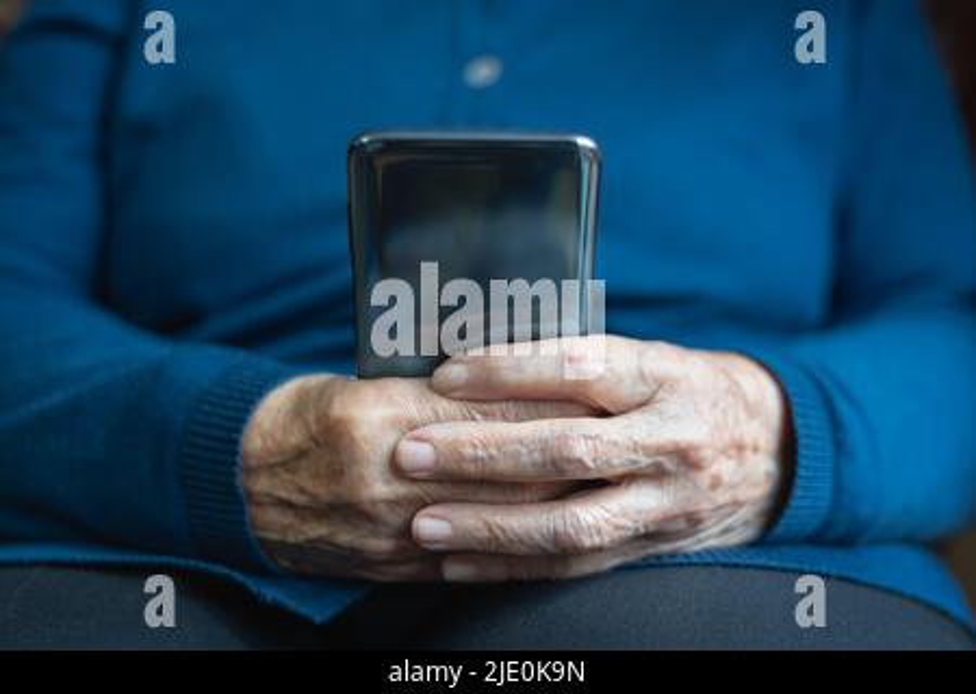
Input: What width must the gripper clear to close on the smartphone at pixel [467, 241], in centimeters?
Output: That'd be about 7.1 centimeters.
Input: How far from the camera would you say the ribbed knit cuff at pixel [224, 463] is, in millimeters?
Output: Estimated at 559 millimeters.
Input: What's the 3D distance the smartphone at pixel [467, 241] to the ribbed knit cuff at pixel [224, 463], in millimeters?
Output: Roughly 108 millimeters in a straight line.
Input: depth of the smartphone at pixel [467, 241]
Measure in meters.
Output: Its depth is about 0.527 meters.
